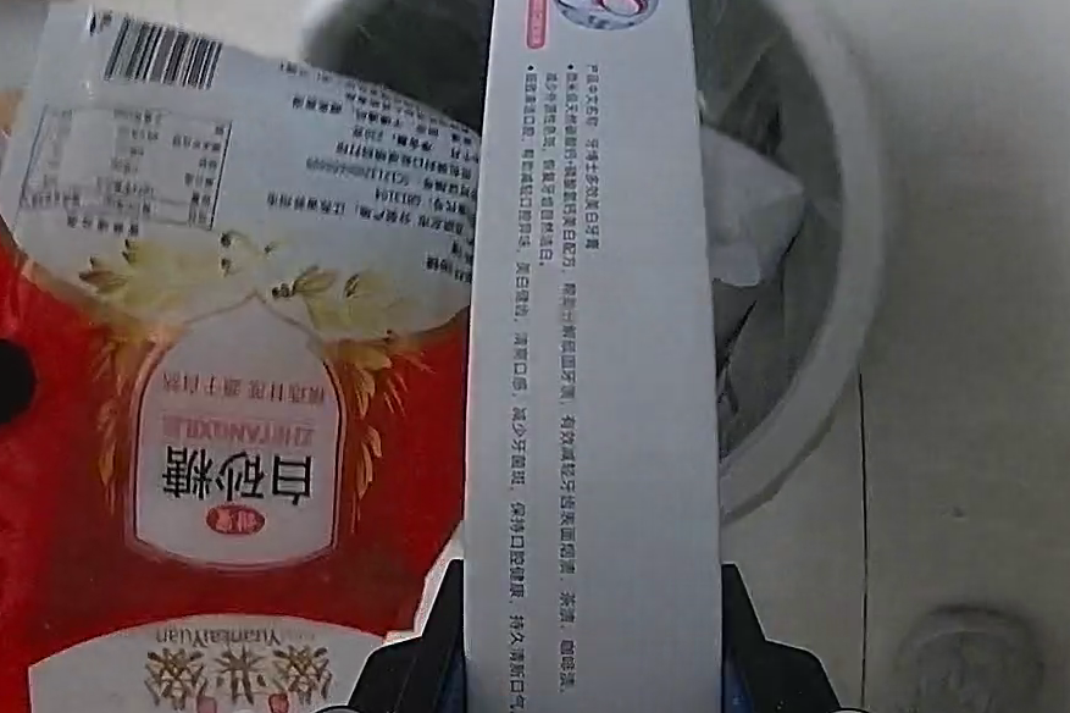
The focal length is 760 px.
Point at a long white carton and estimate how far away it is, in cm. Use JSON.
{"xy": [593, 430], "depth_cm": 10.9}
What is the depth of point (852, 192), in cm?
18.8
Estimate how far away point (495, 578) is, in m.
0.102
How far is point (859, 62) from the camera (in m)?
0.396
